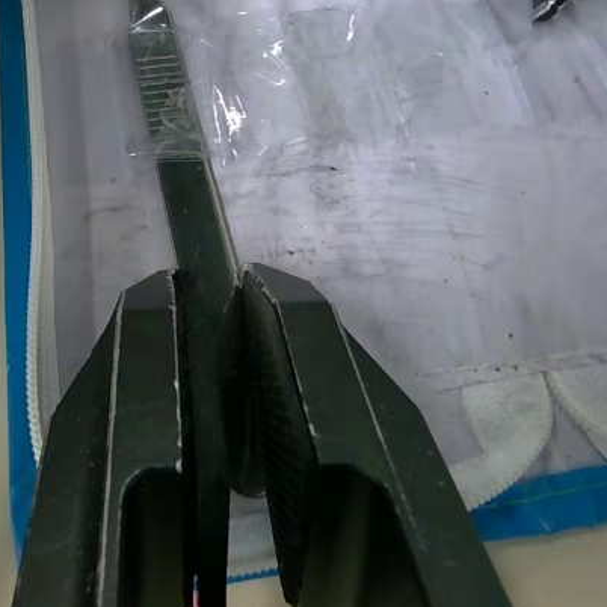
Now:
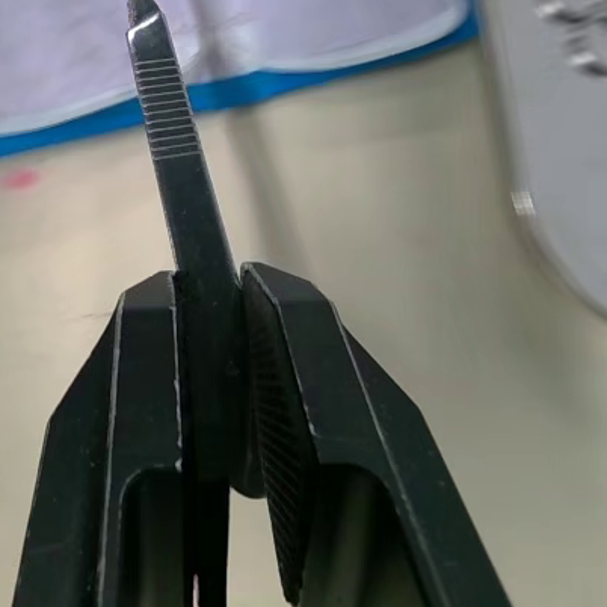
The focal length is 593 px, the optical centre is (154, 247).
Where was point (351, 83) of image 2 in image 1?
out of view
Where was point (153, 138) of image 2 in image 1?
moved
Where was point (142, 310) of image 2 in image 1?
on the gripper
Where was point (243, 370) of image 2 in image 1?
on the gripper
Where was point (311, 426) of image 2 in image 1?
on the gripper
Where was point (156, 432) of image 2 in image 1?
on the gripper
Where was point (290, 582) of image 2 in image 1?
on the gripper
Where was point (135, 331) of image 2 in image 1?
on the gripper
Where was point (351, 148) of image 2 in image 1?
out of view
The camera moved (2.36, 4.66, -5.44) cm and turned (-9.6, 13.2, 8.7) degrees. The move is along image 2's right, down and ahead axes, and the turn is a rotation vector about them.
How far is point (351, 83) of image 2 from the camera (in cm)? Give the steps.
In image 1: out of view, so can't triangulate
Depth ≈ 18.6 cm
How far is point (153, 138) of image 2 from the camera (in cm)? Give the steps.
In image 1: it moved, so can't triangulate
Depth ≈ 10.5 cm
